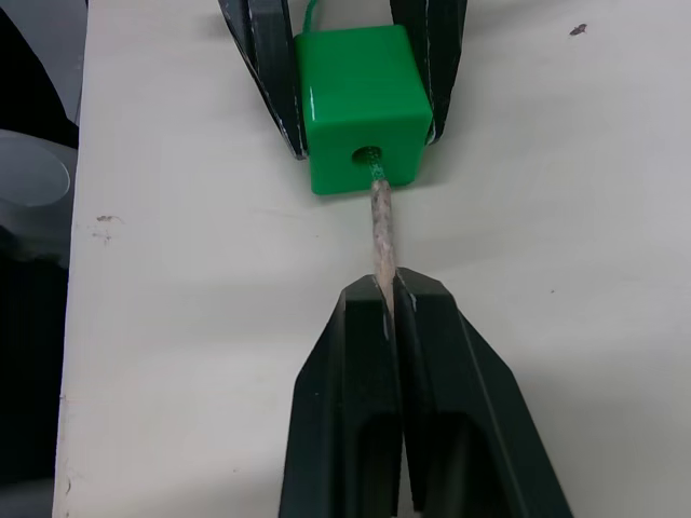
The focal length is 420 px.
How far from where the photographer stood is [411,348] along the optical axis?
0.239 feet

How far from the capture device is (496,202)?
115 millimetres

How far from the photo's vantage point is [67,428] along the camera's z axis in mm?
97

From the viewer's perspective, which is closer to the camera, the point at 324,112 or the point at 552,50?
the point at 324,112

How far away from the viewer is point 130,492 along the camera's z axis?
0.090 meters

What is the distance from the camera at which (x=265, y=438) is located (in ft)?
0.305

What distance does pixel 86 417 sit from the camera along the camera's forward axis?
0.319ft

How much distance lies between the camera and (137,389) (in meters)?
0.099

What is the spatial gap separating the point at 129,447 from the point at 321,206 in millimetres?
74

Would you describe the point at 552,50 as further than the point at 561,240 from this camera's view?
Yes

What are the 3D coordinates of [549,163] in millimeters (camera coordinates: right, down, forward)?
(58, -26, 120)

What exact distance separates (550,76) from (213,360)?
0.434 feet

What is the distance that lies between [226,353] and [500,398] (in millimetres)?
65

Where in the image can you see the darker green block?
[362, 107]

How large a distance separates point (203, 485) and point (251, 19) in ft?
0.345

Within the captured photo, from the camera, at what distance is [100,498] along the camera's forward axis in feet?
0.294

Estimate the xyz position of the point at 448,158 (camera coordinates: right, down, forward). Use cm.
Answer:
(3.0, -2.8, 12.1)

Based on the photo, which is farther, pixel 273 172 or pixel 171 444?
pixel 273 172
